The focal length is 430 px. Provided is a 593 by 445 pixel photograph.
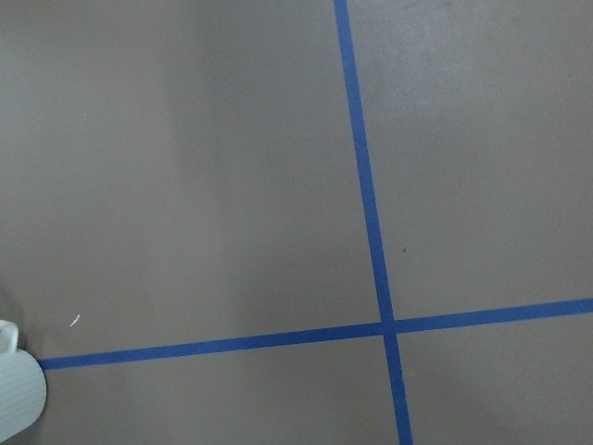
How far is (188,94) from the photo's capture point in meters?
0.367

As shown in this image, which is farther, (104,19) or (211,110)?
(104,19)

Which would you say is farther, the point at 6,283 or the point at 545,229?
the point at 6,283

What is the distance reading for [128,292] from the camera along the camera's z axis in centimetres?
37.5

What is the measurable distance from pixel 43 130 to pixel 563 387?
0.480 m

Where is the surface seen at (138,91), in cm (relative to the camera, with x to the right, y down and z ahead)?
(-14.0, -11.4, 37.7)

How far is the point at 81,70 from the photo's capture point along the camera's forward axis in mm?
390

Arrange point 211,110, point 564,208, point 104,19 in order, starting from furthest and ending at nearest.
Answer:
point 104,19, point 211,110, point 564,208

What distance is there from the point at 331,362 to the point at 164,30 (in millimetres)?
314

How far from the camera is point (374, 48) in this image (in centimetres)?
33.4

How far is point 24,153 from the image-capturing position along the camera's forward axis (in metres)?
0.401

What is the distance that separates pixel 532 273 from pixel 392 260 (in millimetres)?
99

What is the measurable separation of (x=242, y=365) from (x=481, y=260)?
205 millimetres

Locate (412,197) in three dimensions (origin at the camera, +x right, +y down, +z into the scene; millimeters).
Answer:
(88, -18, 326)

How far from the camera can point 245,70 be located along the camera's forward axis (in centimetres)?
35.6

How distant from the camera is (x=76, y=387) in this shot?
38.5 centimetres

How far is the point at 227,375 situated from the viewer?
0.355 metres

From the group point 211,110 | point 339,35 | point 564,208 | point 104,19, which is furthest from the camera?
point 104,19

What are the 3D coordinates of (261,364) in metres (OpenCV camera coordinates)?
(-0.029, 0.117, 0.349)

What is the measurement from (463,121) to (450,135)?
0.045 ft

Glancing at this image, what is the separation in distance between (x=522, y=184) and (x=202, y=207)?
0.249 metres

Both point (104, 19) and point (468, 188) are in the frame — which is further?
point (104, 19)

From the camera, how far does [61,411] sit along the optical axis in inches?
15.27
